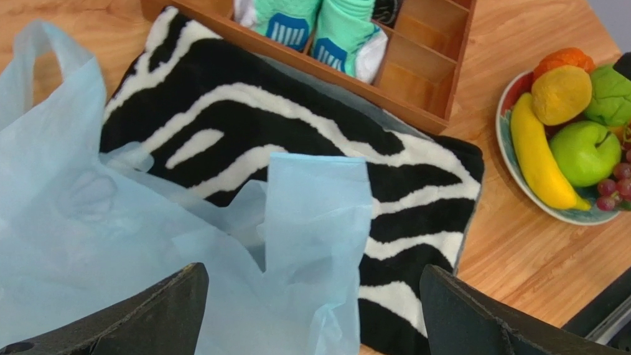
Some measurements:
gripper tip distance to the yellow fruit at (562, 86)	434 mm
sensor-to-green apple at (585, 145) distance	454 mm
fingertips → the bag at (51, 232)	262 mm
L/R of the green apple at (585, 145) w.r.t. gripper	right
